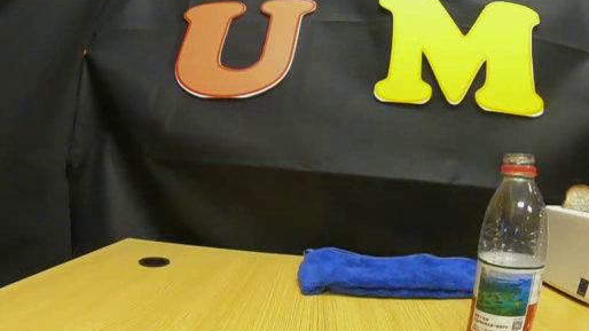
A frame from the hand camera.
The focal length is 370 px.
Tell me the distance from the viewpoint to the surface at 466,49. Report lengths in cm. Roughly is fine. Don't use digits. Answer: sixty-five centimetres
Tell me the distance from the viewpoint to the surface at 507,110. Report lengths in cm. Roughly is fine. Don't use digits. Answer: sixty-two centimetres
Tell me the distance from the viewpoint to the surface at 392,312. Report lengths in cm. Roughly is fine. Don't use digits. Answer: forty-one centimetres
Tell me the distance from the viewpoint to the surface at 57,215. Report lengths in cm. Roughly is fine. Don't use digits. Answer: seventy-five centimetres
